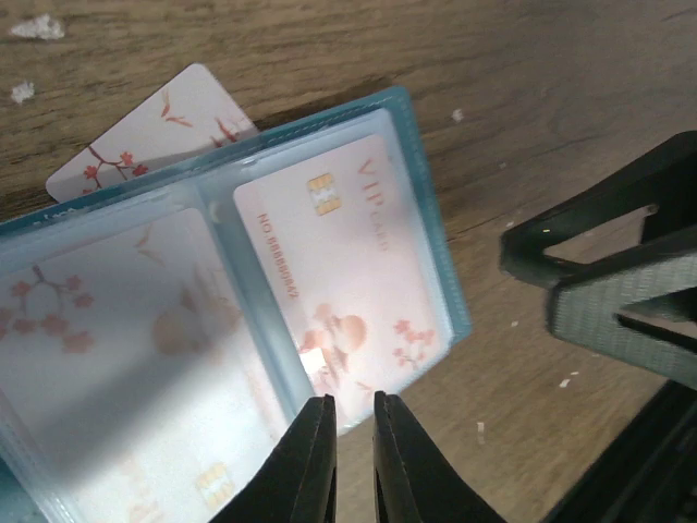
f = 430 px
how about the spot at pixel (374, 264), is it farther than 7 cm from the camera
Yes
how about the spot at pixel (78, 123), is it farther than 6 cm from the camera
Yes
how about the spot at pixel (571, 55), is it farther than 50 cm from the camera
No
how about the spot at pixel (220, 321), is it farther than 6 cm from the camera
Yes
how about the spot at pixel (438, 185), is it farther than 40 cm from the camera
No
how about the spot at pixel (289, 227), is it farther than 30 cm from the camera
No
